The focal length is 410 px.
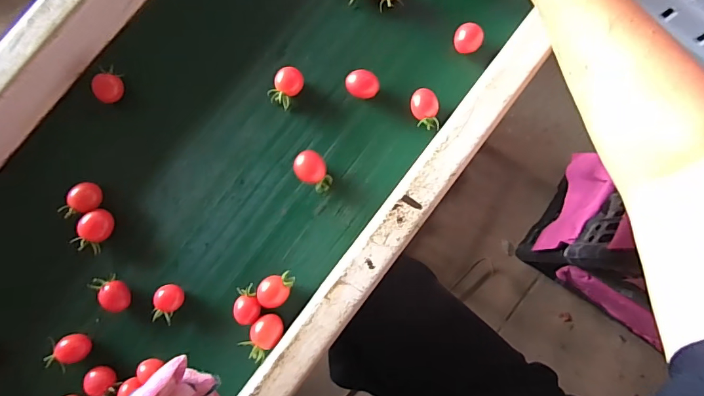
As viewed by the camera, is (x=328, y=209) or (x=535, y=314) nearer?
(x=328, y=209)

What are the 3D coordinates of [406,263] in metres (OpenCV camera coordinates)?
(0.068, 0.081, 0.504)

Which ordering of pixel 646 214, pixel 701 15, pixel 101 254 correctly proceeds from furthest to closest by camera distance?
pixel 701 15
pixel 101 254
pixel 646 214

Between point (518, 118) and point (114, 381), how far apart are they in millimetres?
894

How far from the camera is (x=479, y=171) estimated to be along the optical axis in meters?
0.90

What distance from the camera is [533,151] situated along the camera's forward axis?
945 millimetres

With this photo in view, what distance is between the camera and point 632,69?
0.28m

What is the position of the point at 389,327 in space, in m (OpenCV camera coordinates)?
(0.044, 0.155, 0.489)

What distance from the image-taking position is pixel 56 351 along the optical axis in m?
0.35

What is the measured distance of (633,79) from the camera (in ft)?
0.94

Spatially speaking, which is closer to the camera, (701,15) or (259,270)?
(259,270)

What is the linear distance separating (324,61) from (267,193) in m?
0.14

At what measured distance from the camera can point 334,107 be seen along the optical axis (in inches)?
15.48

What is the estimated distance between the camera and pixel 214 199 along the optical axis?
15.31 inches

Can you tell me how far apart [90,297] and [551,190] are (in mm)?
876

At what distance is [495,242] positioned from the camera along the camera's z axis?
890mm

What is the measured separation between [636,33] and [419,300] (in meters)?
0.34

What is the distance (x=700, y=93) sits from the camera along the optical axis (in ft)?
0.87

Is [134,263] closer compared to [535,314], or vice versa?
[134,263]

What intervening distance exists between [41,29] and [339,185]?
0.29 m

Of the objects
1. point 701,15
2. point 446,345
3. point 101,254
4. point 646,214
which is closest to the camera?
point 646,214

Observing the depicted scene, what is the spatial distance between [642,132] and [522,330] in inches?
28.27

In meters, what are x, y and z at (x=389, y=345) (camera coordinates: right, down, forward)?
(0.045, 0.175, 0.487)
